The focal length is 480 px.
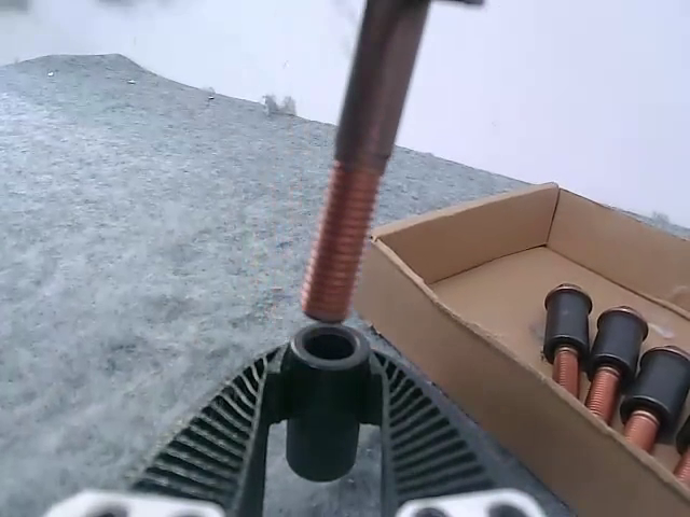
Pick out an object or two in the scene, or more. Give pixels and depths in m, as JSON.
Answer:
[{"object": "black cylindrical sleeve", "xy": [320, 424], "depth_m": 0.117}]

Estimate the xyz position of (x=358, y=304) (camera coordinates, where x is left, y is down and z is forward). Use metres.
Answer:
(-0.001, 0.021, 0.222)

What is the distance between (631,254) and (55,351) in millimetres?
281

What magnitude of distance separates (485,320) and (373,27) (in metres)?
0.169

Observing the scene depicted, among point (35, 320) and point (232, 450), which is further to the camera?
point (35, 320)

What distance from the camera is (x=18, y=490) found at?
0.454ft

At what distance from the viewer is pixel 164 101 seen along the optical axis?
0.507 metres

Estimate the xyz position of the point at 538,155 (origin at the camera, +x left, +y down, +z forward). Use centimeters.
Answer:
(-15.3, -8.7, 40.9)

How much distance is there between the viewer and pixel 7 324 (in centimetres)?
19.6

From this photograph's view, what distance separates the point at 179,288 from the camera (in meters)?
0.231

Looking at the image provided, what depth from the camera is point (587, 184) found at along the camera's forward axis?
0.399 metres

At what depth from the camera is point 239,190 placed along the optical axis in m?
0.336

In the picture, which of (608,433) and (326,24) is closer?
(608,433)

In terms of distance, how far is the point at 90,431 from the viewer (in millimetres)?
158

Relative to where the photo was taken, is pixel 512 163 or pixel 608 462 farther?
pixel 512 163

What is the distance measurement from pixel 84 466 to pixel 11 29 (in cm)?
83.2

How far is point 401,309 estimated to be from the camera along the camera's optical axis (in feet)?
0.638

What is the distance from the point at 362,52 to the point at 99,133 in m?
0.385
